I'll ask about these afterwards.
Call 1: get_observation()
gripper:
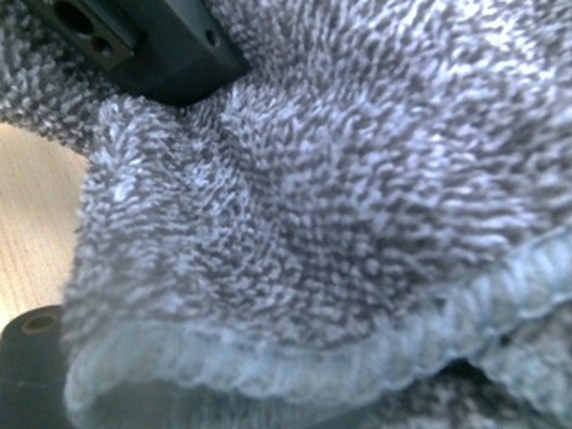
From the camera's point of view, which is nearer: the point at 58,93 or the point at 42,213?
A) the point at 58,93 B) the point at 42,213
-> A)
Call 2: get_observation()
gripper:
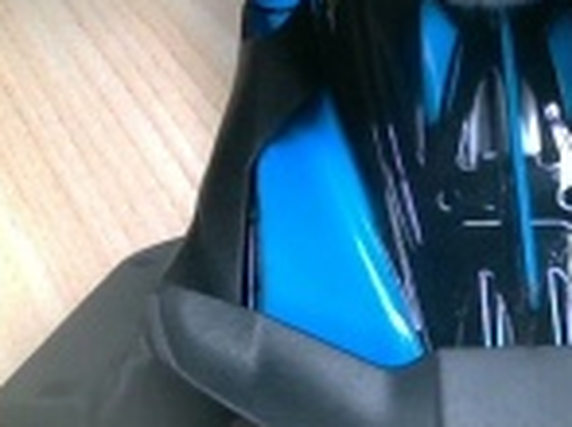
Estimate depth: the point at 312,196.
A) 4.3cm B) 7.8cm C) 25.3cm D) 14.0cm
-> B)
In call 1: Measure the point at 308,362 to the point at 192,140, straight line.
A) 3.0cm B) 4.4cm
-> B)
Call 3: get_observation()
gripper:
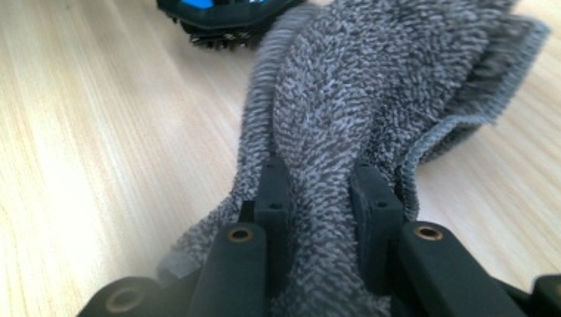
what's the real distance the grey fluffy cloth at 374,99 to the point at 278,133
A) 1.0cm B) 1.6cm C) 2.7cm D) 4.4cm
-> C)
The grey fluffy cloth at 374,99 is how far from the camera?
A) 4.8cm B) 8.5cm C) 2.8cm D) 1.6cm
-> B)
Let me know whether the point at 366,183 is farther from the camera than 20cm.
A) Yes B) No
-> B)
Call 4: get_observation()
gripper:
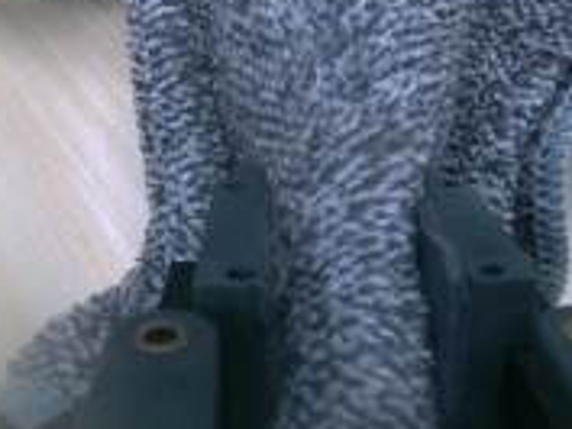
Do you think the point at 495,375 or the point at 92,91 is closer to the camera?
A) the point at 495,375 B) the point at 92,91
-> A)
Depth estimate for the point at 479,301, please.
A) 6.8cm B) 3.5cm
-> A)
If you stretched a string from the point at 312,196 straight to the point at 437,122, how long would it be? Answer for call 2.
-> 1.5cm
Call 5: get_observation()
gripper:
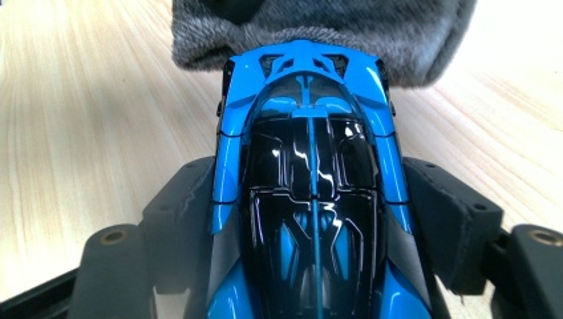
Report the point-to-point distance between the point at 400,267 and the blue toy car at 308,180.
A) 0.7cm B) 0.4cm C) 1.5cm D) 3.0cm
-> D)
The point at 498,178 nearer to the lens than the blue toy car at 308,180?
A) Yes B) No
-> B)
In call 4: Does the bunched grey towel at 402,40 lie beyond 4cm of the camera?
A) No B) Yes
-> B)
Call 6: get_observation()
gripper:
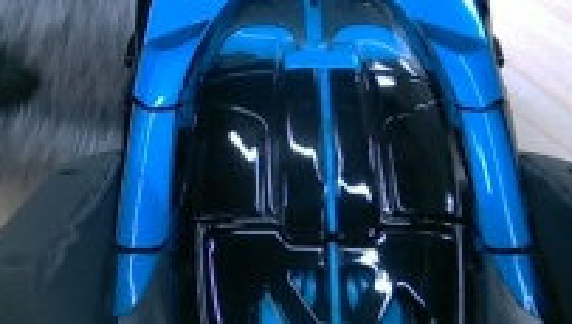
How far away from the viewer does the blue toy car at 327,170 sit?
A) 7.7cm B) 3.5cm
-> A)
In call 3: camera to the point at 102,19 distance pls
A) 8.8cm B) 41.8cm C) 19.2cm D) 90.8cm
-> C)
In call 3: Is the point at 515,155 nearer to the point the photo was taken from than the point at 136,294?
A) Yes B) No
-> B)
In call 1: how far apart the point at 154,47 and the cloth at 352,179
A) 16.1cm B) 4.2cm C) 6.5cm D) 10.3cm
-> B)
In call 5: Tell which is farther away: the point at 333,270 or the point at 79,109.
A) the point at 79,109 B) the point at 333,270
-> A)
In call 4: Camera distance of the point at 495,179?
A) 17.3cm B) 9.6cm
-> B)
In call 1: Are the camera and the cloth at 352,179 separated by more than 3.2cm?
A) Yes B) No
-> A)
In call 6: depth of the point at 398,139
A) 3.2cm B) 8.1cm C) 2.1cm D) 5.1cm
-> B)
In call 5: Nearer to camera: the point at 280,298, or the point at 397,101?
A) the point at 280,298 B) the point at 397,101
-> A)
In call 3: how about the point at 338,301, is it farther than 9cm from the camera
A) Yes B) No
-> B)
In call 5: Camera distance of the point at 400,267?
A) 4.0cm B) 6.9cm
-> B)
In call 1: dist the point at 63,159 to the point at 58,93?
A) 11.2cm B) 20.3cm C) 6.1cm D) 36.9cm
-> C)
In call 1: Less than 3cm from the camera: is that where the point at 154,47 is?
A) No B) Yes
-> A)
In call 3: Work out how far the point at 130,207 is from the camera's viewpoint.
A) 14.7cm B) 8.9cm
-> A)
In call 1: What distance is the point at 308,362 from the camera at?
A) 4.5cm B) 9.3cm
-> A)
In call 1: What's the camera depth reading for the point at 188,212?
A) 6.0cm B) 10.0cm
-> A)
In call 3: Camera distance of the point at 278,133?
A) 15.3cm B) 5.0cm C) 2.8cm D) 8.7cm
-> D)
